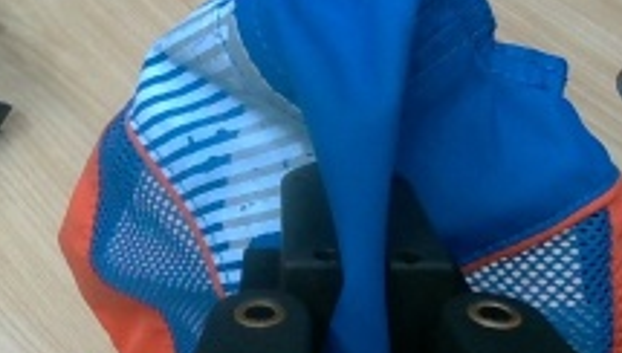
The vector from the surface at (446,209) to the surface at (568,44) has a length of 35.1 cm.
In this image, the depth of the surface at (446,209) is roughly 12.2 cm.
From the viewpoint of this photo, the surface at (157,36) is 42.3 cm away.
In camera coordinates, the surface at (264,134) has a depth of 13.0 cm.
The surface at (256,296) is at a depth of 7.5 cm.
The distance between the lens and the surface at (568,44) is 42.8 cm.
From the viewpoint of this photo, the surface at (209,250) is 12.8 cm away.
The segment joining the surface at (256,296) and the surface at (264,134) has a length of 6.0 cm.
